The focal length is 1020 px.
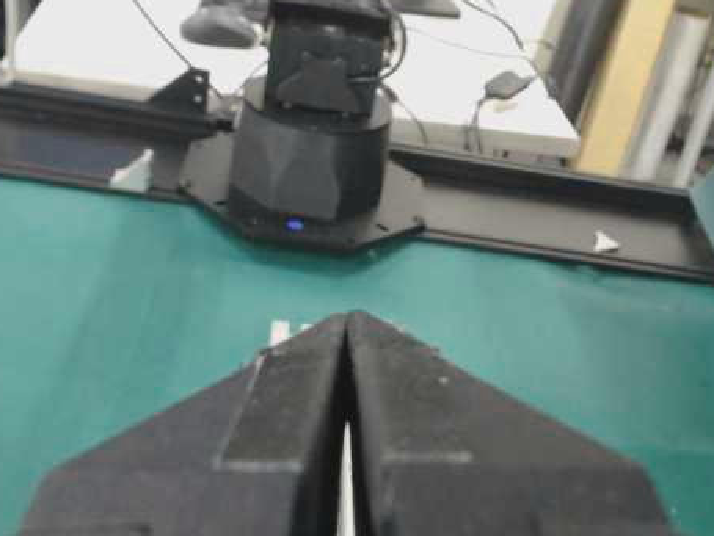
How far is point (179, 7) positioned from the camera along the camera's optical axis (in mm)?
1263

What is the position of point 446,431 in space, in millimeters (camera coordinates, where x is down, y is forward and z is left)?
(15, 94, -8)

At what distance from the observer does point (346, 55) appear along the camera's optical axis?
2.238 feet

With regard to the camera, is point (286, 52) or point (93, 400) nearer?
point (93, 400)

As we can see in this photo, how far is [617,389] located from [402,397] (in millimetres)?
621

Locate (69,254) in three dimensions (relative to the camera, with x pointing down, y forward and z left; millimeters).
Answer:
(-9, 707, 199)

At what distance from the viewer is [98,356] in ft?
2.01

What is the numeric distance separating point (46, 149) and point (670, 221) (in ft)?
1.87

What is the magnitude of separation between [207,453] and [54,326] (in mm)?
570

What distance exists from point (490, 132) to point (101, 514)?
106.2 centimetres

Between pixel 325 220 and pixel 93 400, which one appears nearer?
pixel 93 400

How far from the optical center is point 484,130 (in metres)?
1.11

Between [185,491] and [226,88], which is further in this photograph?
[226,88]

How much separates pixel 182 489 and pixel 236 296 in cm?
62.4

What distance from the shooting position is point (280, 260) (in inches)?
29.76

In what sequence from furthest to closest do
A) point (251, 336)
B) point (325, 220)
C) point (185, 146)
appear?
point (185, 146) > point (325, 220) > point (251, 336)

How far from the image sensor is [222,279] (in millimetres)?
717

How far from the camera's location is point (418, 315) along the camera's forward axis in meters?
0.73

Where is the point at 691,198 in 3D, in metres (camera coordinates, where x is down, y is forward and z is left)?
(-0.064, 0.941, -0.307)

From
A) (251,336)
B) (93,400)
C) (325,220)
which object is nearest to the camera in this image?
(93,400)

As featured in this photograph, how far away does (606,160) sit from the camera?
142.1 cm

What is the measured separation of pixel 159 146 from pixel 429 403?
32.06 inches

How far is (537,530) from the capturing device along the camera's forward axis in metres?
0.08
